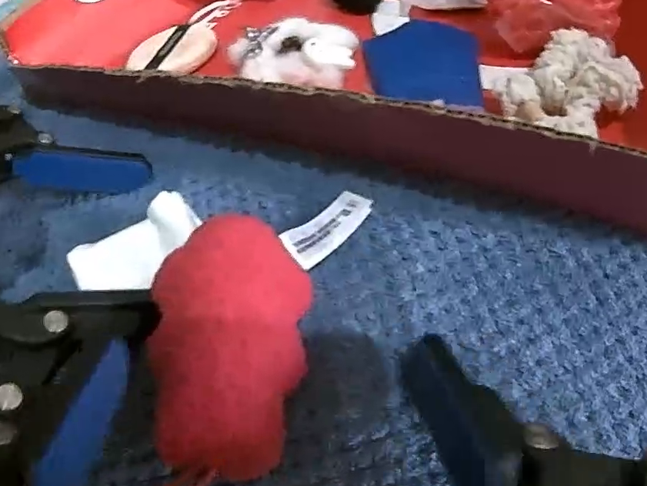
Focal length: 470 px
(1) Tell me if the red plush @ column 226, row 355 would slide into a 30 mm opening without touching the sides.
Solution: No
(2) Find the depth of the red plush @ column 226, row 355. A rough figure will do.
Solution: About 109 mm
